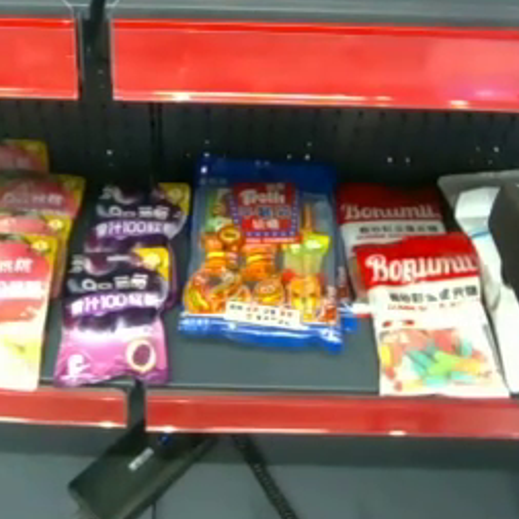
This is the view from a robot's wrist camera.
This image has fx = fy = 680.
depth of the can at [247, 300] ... No can in this image
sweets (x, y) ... [251, 255]
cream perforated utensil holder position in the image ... Not in this picture
